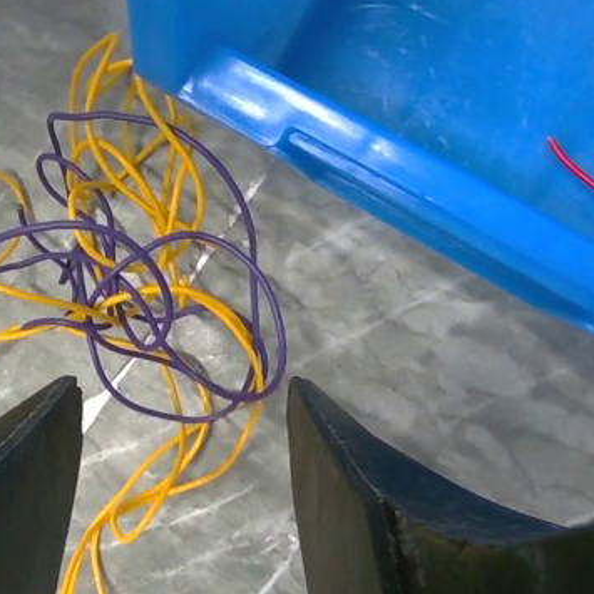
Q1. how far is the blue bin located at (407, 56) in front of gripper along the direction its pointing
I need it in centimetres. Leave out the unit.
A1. 9.2

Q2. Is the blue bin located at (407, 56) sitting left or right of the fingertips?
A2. right

